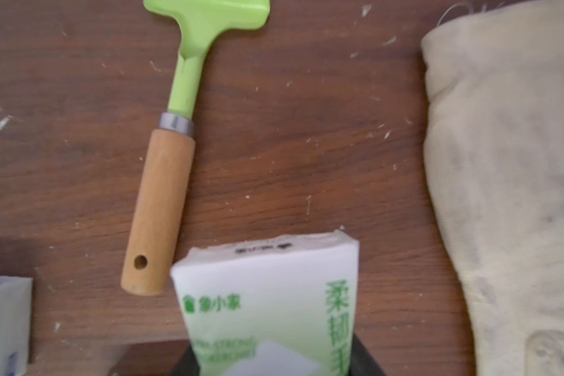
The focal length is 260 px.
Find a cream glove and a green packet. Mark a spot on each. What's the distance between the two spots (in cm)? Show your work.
Cream glove: pixel (522, 145), depth ≈ 13.2 cm
Green packet: pixel (254, 348), depth ≈ 6.5 cm
Offset in the image plane ≈ 14.9 cm
Depth offset = 13.2 - 6.5 = 6.7 cm
Distance = √(offset in the image plane² + depth offset²) = √(14.9² + 6.7²) = 16.3 cm
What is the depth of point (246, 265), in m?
0.063
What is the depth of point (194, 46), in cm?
14.1
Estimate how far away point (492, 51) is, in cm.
13.4
